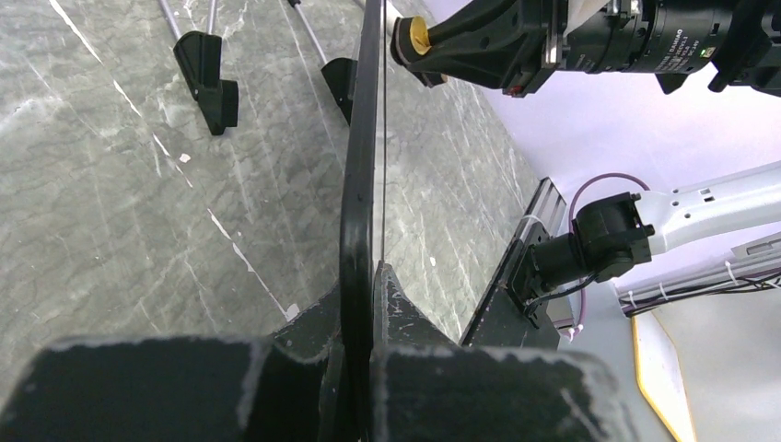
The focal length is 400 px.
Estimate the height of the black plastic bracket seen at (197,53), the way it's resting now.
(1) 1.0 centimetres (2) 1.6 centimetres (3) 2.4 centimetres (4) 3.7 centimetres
(4) 3.7 centimetres
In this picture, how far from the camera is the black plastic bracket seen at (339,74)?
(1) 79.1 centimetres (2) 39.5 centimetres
(2) 39.5 centimetres
